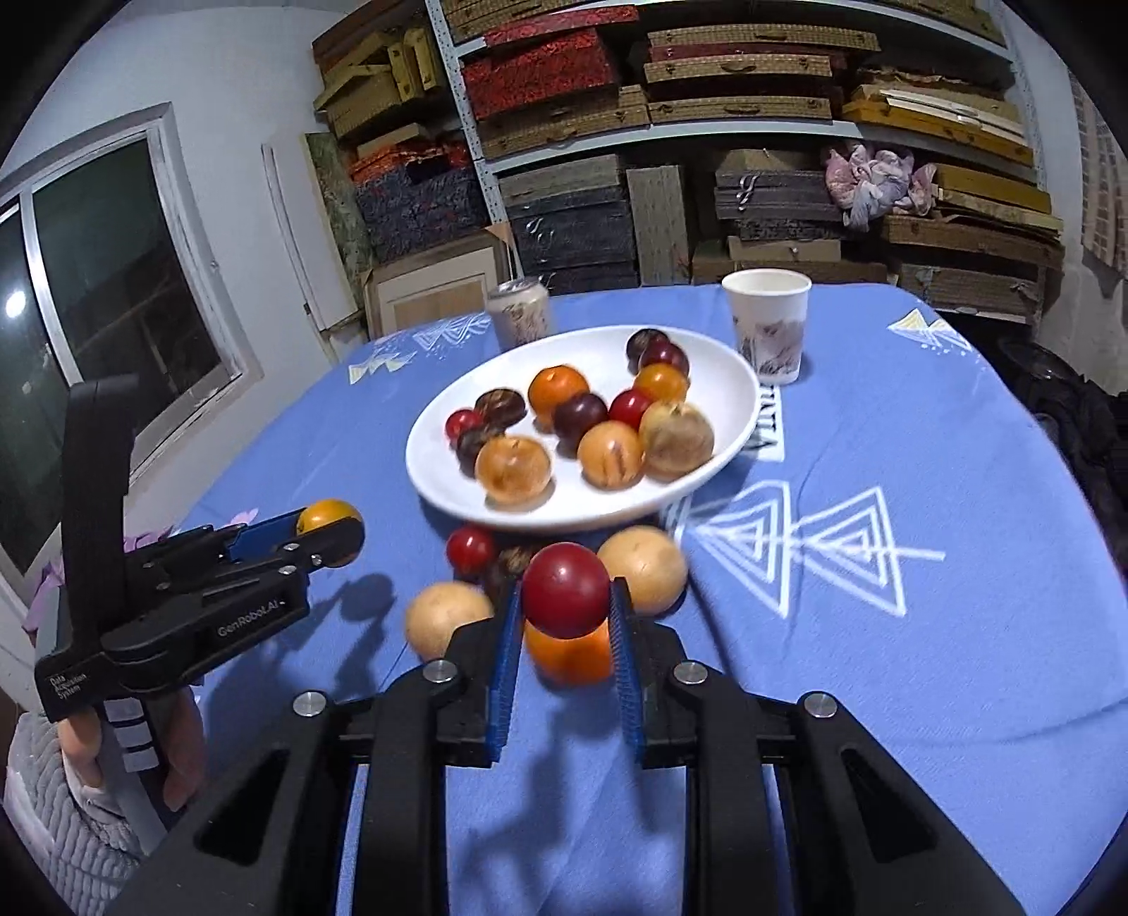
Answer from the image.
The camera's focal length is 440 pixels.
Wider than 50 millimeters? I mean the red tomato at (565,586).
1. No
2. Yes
1
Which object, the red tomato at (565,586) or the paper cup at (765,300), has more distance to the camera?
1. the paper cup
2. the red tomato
1
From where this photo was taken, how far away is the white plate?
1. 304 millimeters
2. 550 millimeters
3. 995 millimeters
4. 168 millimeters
1
